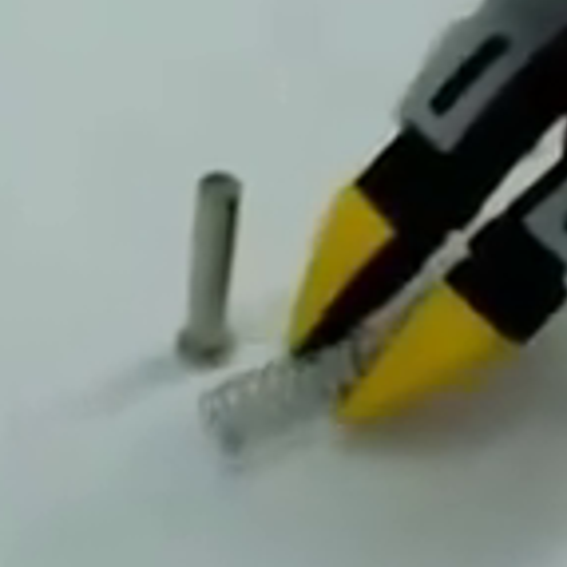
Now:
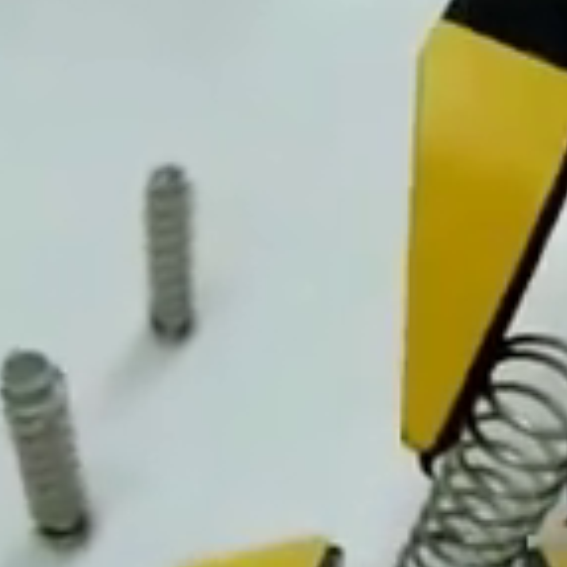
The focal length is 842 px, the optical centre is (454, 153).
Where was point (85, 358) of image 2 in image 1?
hidden
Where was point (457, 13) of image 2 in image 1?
moved
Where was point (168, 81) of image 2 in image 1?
out of view
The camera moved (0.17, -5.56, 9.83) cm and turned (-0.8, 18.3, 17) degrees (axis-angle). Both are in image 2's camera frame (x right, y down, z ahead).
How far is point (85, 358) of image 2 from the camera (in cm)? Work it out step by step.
Same point in image 1: hidden, so can't triangulate
Depth ≈ 23.7 cm
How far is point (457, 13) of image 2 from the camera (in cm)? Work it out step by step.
Same point in image 1: it moved, so can't triangulate
Depth ≈ 10.1 cm
